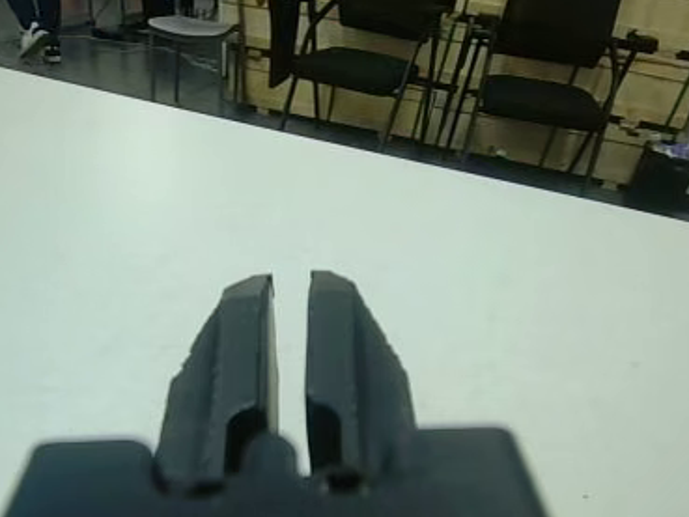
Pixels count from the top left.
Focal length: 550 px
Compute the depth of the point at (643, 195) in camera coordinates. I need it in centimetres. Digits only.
252.5
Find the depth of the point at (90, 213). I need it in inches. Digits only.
16.6
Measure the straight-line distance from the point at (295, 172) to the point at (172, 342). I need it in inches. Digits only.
10.6
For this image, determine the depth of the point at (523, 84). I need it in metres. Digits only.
2.349
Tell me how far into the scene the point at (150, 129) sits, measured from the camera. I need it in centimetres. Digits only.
58.6
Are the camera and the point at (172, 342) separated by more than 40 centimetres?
No
